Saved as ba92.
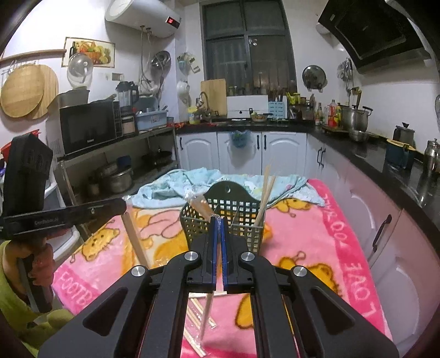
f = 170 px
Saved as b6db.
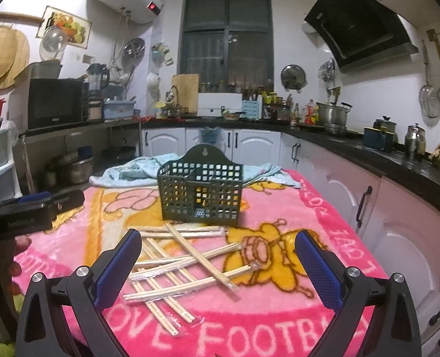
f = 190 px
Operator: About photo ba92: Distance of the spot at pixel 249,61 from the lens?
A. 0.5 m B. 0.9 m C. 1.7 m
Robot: C
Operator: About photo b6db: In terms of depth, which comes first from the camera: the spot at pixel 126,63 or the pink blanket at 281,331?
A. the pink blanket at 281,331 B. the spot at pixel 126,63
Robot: A
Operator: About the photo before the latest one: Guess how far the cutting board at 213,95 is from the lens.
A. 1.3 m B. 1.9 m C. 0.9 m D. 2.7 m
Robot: B
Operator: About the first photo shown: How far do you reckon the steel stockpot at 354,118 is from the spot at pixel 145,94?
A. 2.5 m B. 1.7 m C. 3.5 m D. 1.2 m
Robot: B
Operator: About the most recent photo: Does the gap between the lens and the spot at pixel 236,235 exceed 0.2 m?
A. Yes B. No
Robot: A
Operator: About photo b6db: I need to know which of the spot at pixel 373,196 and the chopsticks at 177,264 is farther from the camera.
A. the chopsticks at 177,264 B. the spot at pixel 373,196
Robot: B
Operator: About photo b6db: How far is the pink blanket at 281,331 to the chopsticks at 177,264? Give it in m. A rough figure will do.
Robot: 0.2 m
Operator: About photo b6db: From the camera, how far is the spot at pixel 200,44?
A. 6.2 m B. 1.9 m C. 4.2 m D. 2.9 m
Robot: B
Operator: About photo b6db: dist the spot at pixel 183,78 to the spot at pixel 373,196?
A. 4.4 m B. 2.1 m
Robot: B
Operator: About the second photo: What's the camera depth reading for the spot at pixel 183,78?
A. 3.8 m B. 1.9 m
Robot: B
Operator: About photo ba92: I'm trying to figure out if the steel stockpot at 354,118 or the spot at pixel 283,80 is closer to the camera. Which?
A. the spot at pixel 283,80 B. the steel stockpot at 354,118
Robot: B
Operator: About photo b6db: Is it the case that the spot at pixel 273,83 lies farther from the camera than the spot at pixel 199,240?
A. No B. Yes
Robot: B
